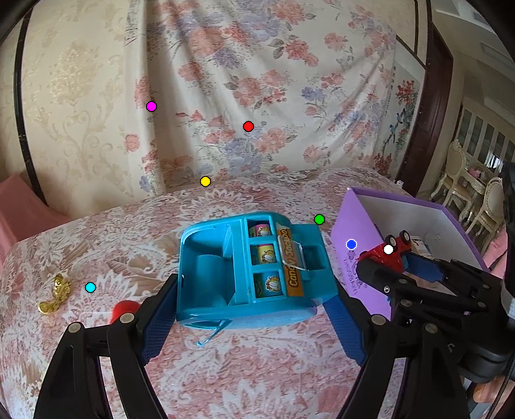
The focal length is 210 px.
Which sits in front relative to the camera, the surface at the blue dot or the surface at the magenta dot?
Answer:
That would be the surface at the blue dot.
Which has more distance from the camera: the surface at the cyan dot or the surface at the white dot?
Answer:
That's the surface at the cyan dot.
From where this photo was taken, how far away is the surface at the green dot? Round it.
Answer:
Its depth is about 44 cm.
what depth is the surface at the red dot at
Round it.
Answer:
Depth: 69 cm.
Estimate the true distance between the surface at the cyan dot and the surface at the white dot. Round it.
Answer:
Roughly 41 cm.
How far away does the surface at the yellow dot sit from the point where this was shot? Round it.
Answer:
The camera is 75 cm from the surface at the yellow dot.
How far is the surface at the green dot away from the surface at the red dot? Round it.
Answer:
roughly 43 cm
